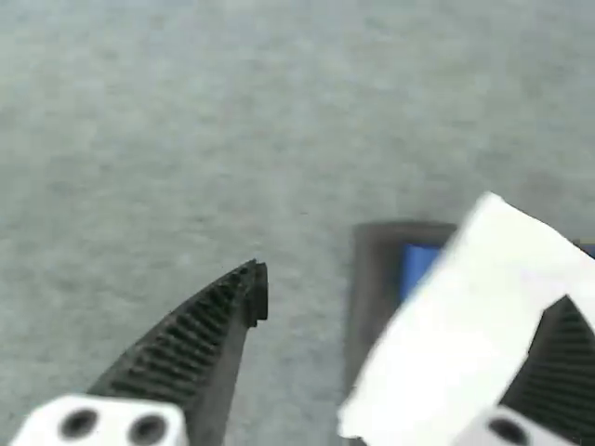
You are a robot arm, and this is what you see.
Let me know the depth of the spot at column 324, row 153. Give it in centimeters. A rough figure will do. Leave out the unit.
26
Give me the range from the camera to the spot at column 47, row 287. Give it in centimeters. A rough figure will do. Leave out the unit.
25
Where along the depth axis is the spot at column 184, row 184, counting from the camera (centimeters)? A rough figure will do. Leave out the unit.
26
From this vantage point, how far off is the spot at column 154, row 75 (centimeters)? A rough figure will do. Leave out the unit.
26
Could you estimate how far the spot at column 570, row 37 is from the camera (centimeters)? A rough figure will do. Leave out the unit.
27
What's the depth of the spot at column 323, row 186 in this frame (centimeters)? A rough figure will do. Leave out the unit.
26
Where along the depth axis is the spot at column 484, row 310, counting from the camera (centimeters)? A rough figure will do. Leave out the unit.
21
